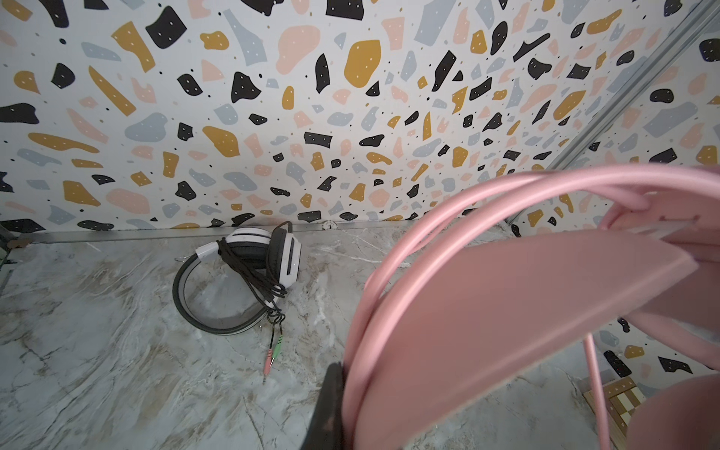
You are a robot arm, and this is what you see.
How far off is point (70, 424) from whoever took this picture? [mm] 316mm.
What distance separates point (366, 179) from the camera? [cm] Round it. 58cm.
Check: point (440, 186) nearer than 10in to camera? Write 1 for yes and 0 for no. 0
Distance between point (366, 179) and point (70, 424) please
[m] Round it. 0.57m.
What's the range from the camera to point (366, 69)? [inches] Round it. 16in.
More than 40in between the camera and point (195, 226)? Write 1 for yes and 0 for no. 0
